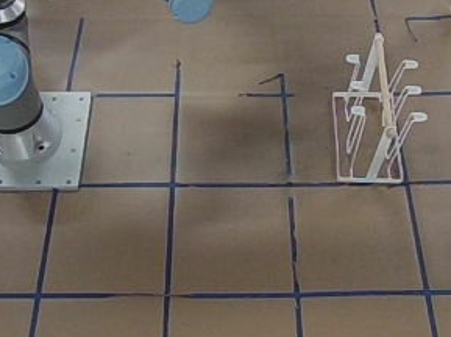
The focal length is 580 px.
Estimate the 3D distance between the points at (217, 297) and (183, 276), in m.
0.078
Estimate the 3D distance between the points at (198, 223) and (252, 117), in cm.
28.5
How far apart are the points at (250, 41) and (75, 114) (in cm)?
45.3
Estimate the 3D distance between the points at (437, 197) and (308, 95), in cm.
36.1
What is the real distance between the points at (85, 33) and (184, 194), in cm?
52.4
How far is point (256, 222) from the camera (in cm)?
113.6
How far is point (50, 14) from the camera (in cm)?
143.2
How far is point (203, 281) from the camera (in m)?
1.079
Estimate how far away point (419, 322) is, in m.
1.031
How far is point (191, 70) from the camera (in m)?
1.334
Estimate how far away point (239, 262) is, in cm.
109.5
